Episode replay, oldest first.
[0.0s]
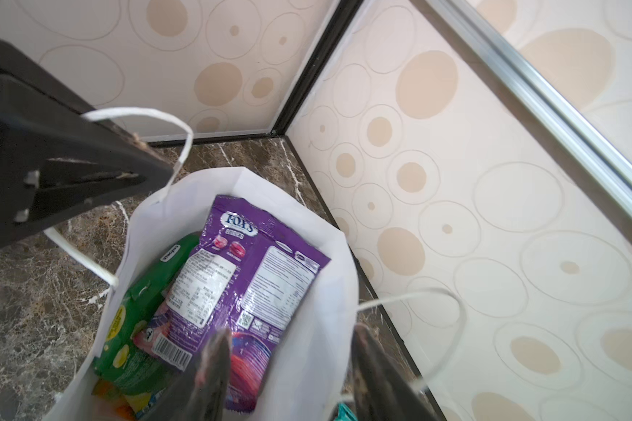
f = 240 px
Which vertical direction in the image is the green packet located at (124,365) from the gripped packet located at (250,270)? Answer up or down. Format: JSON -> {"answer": "down"}
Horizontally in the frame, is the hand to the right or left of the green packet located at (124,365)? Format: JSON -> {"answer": "right"}
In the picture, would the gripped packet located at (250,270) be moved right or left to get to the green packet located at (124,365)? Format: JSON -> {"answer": "left"}
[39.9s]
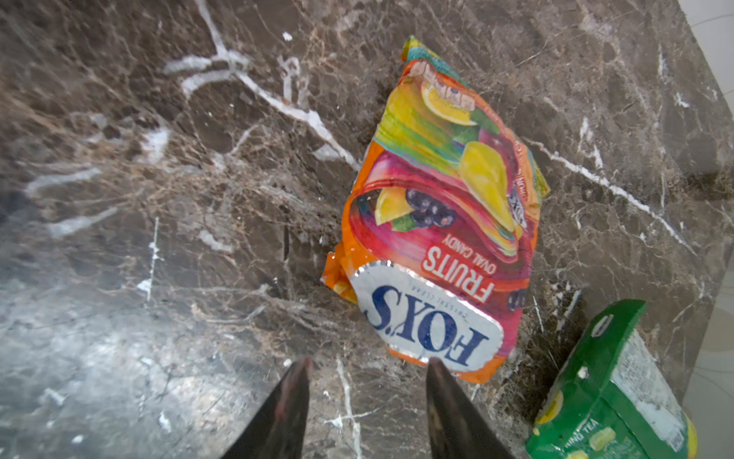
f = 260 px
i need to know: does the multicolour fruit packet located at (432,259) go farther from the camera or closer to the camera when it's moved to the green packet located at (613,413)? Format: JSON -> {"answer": "farther"}
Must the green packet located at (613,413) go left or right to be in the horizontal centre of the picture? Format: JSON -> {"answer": "left"}
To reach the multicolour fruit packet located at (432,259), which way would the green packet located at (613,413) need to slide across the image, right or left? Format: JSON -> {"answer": "left"}
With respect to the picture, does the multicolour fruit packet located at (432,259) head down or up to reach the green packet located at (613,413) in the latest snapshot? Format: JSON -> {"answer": "down"}
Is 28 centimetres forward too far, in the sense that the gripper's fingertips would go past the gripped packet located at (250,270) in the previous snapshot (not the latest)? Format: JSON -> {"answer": true}
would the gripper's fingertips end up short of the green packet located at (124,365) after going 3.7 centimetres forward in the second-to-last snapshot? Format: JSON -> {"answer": true}
